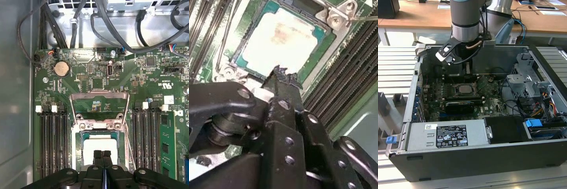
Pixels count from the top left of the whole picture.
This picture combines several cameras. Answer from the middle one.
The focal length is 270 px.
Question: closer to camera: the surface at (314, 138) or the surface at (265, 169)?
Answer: The surface at (265, 169) is nearer the lens.

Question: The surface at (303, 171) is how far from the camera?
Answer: About 8.1 cm.

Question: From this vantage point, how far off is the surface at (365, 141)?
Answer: Looks like 21.5 cm.

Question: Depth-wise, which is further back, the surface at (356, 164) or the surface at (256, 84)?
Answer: Probably the surface at (256, 84).

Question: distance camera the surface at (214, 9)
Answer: Around 17.7 cm.

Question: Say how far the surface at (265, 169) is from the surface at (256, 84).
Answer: It's about 13.6 cm.

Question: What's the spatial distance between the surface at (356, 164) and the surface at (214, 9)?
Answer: Best guess: 13.2 cm.

